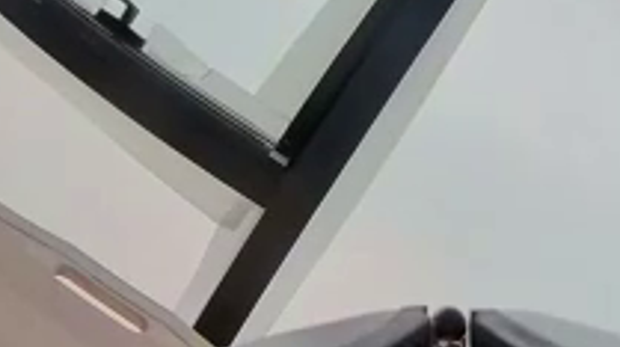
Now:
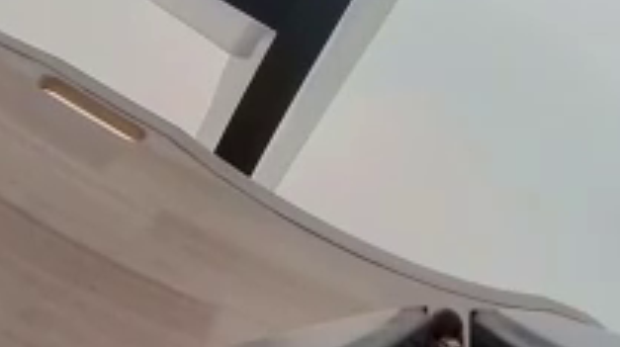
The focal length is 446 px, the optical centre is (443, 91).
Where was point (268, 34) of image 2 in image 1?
[256, 210]
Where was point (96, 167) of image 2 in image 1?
out of view
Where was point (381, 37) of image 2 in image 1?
[360, 212]
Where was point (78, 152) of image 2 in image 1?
out of view
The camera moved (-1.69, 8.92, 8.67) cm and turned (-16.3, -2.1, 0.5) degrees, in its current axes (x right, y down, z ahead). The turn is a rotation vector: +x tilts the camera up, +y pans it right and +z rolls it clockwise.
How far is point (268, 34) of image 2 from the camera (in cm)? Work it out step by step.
Same point in image 1: (256, 210)
Lens distortion: too large to triangulate
Depth by eye: about 70.3 cm
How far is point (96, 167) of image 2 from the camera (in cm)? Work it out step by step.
Same point in image 1: out of view, so can't triangulate
Depth by eye: about 29.4 cm
